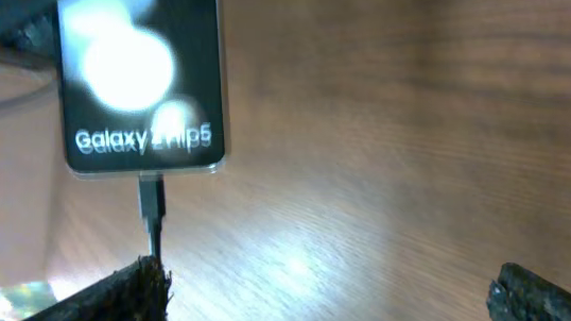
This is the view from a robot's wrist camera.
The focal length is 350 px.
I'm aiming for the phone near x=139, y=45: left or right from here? Left, that's it.
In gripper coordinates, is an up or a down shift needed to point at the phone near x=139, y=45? Move the gripper up.
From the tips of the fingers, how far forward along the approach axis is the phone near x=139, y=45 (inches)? 2.9 inches.
